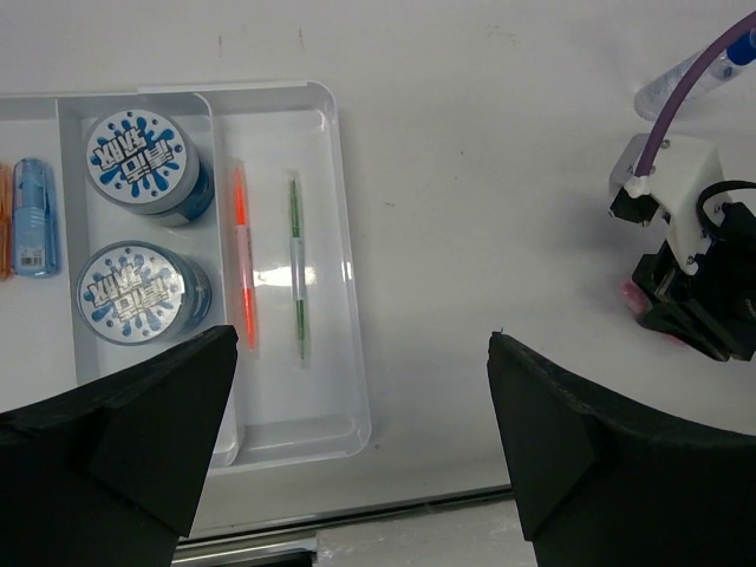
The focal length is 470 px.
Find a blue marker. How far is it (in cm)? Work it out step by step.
Position in the image: (34, 219)
Edges: (35, 158), (35, 277)
Span in pixels = 277 − 158 = 119 px
True span ≈ 8.5 cm
Distance = focal length × true span / span in pixels = 470 × 8.5 / 119 = 33.6 cm
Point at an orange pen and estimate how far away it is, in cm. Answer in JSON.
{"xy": [243, 271], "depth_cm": 35.1}
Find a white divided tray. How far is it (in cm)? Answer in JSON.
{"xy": [344, 236], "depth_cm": 35.7}
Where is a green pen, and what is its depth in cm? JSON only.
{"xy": [298, 265], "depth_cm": 36.0}
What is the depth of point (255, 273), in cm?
35.6
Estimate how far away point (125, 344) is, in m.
0.28
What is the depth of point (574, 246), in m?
0.40
